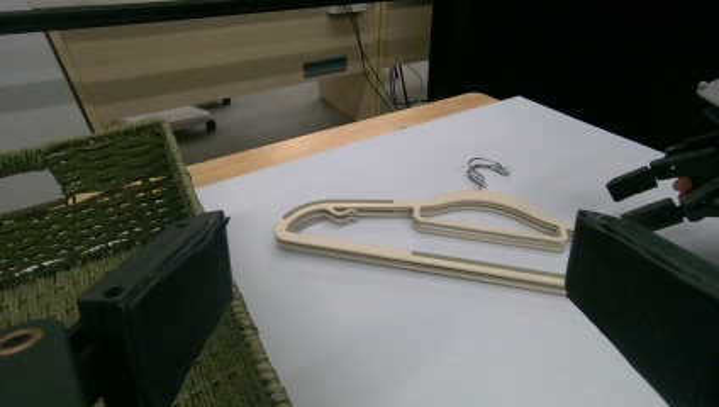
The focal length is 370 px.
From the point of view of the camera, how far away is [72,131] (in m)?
1.19

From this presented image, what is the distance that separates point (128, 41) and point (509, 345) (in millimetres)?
1415

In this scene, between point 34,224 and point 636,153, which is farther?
point 636,153

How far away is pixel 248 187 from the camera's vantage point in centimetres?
44.7

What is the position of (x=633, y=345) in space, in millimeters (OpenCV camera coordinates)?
(56, 29, 75)

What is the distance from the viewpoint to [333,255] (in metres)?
0.35

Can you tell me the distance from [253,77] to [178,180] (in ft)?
4.30

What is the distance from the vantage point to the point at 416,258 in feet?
1.14

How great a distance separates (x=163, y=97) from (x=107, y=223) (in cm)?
118.2

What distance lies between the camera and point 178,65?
1307 mm

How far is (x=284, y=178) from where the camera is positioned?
1.524 feet

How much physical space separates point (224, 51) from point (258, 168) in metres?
1.05

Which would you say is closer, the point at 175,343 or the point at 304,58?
the point at 175,343

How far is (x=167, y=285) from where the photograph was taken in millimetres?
66

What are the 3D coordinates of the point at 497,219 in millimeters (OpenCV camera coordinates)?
(153, 18, 408)

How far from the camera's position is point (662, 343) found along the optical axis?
0.223ft

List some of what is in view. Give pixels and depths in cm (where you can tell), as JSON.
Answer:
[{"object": "basket", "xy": [104, 161], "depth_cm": 30.9}, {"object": "hanger", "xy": [382, 255]}]

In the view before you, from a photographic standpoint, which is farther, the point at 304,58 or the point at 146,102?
the point at 304,58
